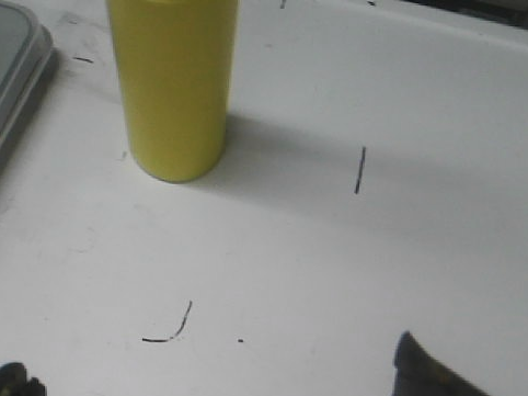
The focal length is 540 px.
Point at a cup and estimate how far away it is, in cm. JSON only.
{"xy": [172, 44], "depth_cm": 24.5}
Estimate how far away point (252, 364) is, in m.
0.30
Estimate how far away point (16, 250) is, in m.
0.33
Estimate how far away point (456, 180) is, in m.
0.36
